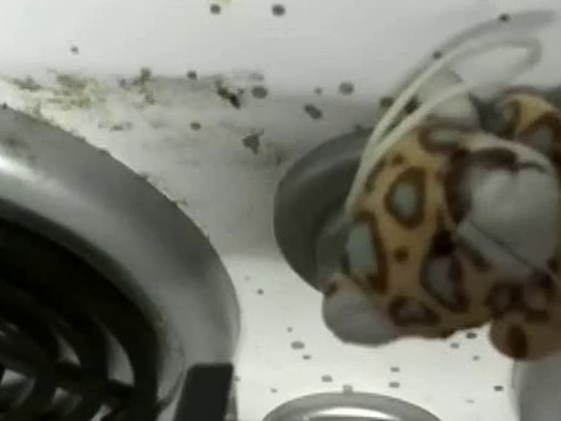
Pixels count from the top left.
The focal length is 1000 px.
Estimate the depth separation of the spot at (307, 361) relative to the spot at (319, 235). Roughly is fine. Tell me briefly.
2 in behind.

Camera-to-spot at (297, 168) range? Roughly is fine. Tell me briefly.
Approximately 8 in.

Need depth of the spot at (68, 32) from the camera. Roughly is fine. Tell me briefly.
Roughly 7 in.

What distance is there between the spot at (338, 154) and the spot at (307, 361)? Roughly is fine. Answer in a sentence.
I get 3 in.

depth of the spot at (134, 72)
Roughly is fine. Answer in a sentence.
I'd estimate 7 in.

